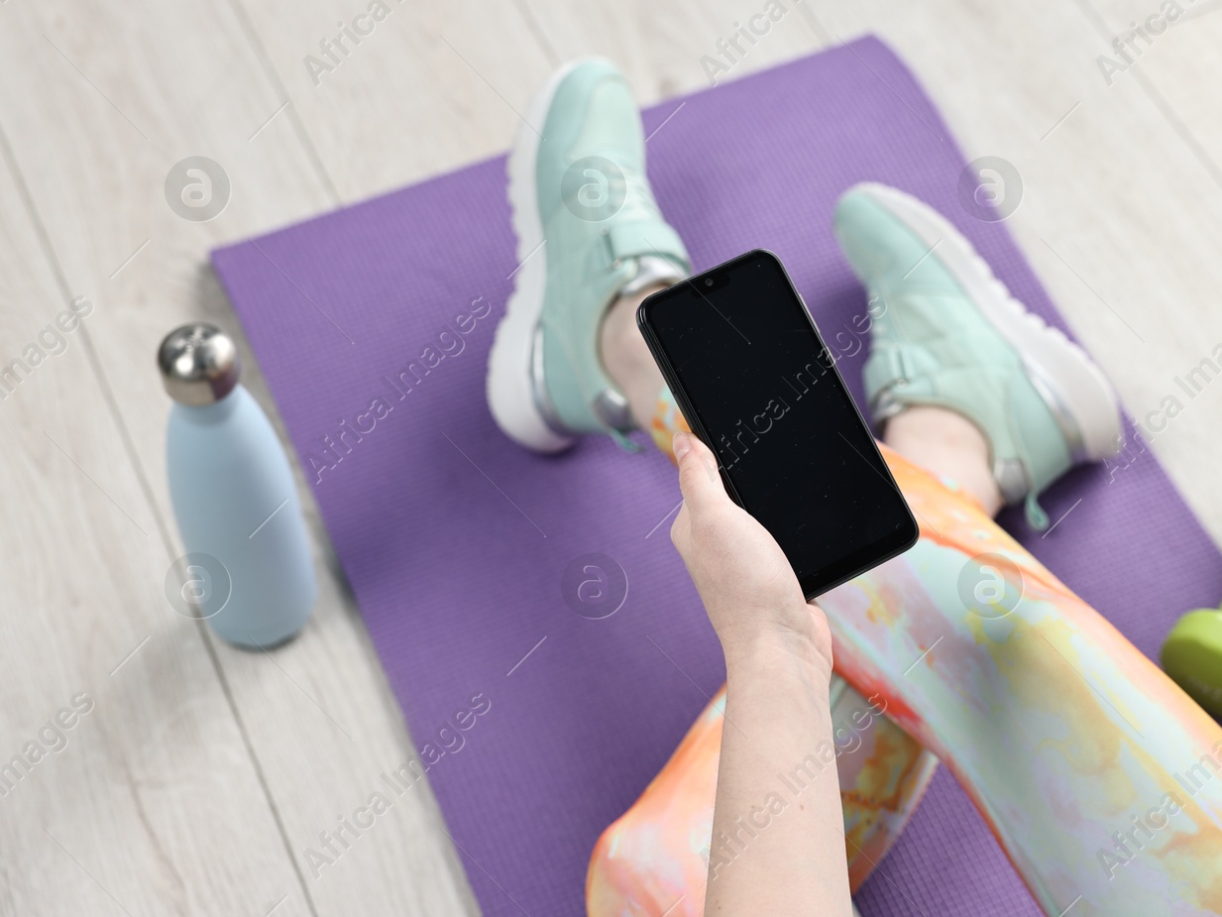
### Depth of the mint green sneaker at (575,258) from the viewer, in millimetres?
1159 millimetres

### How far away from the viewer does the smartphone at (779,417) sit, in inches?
36.3 inches

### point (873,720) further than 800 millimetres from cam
yep

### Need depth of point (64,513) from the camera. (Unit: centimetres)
116.5 centimetres

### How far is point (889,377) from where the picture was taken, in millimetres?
1172 millimetres

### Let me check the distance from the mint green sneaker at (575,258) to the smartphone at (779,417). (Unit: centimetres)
28.3 centimetres

